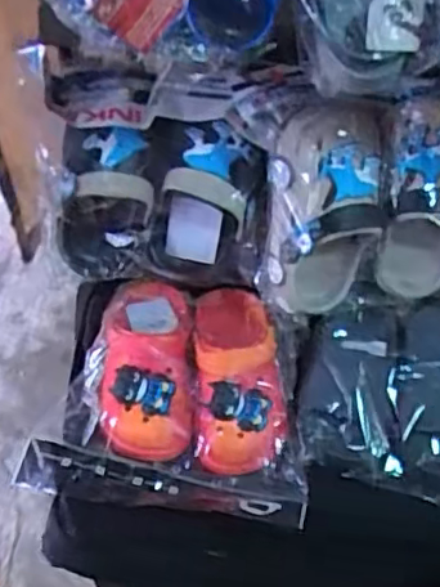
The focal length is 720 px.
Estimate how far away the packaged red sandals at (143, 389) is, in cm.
63.8
